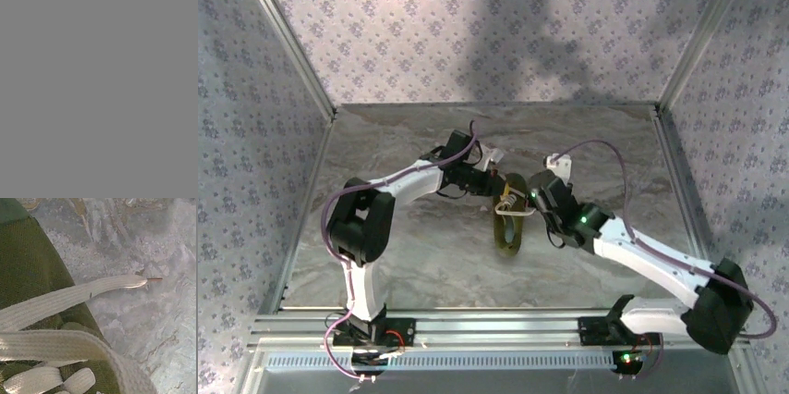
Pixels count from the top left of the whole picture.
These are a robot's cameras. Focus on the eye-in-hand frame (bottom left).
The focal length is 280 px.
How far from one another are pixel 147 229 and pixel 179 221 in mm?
63

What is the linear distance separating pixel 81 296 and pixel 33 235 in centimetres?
4.3

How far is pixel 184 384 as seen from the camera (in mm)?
286

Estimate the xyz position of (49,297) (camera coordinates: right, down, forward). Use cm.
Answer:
(-2.3, 0.1, 13.5)

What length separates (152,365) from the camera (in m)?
0.26

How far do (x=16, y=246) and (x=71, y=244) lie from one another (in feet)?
0.25

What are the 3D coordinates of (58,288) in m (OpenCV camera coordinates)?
(-0.022, -0.004, 0.157)

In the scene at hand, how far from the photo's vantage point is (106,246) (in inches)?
9.22

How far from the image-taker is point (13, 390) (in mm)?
113

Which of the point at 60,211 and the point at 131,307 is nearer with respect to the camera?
the point at 60,211

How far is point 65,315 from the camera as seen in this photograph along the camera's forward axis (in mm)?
153

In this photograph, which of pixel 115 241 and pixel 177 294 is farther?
pixel 177 294

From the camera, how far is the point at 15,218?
0.465 feet

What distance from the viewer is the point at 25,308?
0.394ft

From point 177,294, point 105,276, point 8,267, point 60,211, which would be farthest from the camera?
point 177,294

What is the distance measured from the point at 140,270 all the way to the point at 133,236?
0.105 ft

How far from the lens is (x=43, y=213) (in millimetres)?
198

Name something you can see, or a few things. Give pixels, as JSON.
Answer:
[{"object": "flat woven white lace", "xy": [60, 343]}]
